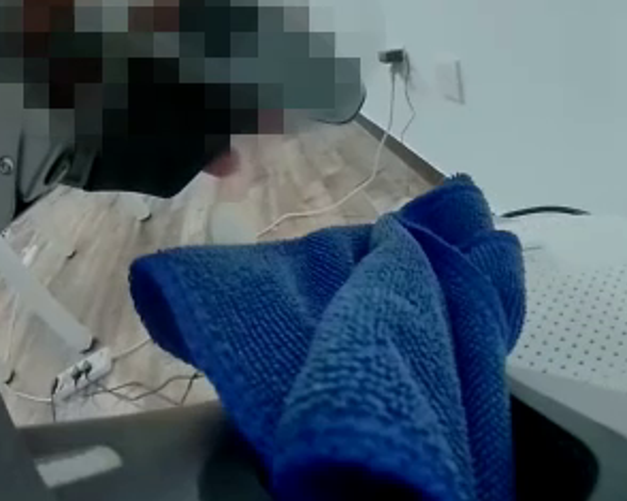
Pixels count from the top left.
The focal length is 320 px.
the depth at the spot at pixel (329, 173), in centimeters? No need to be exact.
123 centimeters
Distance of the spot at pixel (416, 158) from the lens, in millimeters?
945 millimeters
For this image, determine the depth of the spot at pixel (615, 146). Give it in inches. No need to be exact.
10 inches
